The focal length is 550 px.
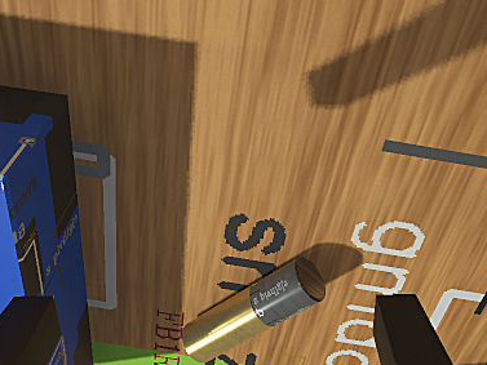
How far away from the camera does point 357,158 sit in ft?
0.47

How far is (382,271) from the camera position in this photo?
6.67 inches

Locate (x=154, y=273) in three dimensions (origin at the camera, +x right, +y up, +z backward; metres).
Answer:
(-0.029, -0.029, -0.180)

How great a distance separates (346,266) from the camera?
0.557ft

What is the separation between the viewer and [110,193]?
0.16m

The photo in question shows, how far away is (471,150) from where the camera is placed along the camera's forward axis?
140mm

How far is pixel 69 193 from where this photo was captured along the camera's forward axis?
0.15 metres

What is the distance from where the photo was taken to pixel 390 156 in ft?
0.47

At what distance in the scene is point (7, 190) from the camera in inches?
4.57

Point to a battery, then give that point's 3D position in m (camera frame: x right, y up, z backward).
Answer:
[255,310], at (0.004, -0.038, -0.167)
